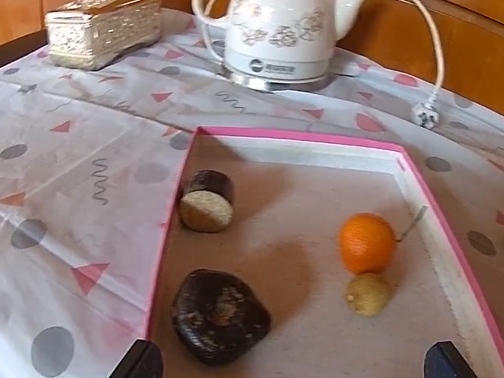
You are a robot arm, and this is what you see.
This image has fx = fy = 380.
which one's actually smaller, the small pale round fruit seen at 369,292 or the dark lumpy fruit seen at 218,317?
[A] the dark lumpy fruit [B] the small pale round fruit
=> B
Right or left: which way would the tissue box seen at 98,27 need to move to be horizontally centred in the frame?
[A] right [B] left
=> A
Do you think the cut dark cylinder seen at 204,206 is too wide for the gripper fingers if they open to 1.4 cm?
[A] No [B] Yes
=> B
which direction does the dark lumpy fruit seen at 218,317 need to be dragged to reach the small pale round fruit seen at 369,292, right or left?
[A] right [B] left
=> A
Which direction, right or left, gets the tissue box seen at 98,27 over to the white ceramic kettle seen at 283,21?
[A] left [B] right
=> B
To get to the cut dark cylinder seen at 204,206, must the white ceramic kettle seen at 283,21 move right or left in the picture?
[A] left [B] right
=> A
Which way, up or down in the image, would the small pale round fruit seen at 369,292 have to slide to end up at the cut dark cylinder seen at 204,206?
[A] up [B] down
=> A
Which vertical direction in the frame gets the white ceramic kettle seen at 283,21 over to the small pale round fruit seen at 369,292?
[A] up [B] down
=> B
